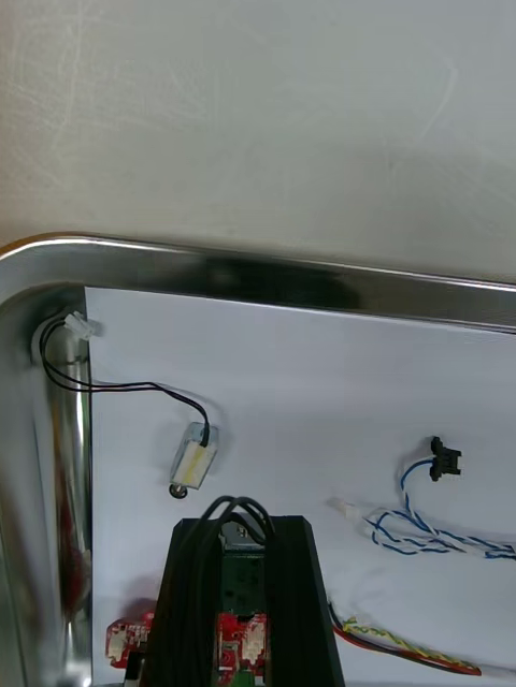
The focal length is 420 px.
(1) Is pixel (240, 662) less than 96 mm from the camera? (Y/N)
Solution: N
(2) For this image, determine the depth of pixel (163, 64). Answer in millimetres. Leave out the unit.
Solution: 108
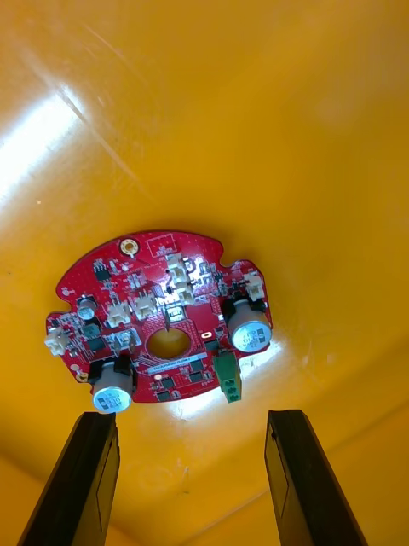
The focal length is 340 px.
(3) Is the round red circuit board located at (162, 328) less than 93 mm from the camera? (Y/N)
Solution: N
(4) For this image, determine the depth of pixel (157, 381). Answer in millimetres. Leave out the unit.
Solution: 153
